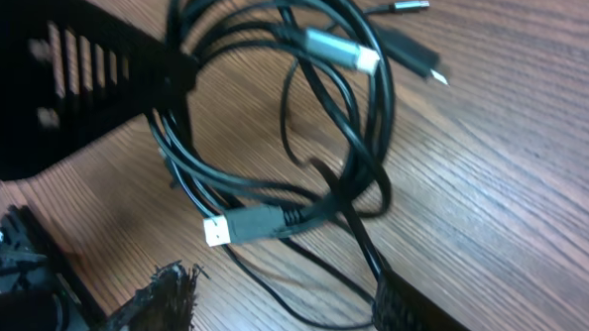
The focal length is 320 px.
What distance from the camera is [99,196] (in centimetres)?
37.5

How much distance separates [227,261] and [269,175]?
0.092 m

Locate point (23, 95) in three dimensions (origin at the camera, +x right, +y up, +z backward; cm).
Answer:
(-7.9, 2.0, -9.2)

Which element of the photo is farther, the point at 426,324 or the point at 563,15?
the point at 563,15

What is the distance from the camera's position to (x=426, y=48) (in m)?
0.275

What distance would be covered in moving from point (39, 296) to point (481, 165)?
1.398 feet

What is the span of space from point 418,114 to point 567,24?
0.404 feet

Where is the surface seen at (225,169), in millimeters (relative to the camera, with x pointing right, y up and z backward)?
(-69, -4, -323)

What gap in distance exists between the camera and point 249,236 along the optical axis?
144mm

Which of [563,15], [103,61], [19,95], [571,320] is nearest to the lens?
[19,95]

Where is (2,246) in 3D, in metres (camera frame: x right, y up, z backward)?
(-0.361, -0.100, -0.387)

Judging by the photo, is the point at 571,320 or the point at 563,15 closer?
the point at 571,320

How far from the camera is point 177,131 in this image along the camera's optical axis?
148 millimetres

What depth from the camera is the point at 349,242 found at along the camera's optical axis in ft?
0.899

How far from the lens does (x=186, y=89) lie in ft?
0.476

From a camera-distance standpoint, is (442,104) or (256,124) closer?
(442,104)

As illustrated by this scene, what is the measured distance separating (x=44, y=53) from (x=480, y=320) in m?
0.293

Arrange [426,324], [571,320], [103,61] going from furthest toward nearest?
[571,320]
[103,61]
[426,324]

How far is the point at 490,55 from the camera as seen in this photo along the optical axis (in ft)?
0.849

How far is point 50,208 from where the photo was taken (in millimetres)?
401

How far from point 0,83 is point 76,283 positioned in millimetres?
354

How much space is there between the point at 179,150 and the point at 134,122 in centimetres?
26.7

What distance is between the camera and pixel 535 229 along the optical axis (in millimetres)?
233
